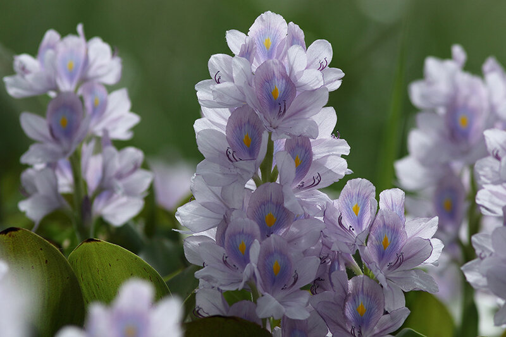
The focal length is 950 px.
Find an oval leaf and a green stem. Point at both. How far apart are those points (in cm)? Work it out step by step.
Oval leaf: at (110, 270), depth ~ 47.4 cm
Green stem: at (78, 196), depth ~ 60.4 cm
Difference in the image plane ~ 5.2 cm
Depth difference = 60.4 - 47.4 = 13.0 cm
Distance = sqrt(difference in the image plane**2 + depth difference**2) = sqrt(5.2**2 + 13.0**2) = 14.0 cm
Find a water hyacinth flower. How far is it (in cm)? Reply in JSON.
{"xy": [401, 249], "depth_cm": 45.5}
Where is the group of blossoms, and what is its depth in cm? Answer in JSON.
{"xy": [78, 133], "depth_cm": 58.9}
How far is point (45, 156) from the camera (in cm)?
59.0
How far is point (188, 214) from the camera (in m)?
0.471
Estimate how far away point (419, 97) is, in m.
0.722
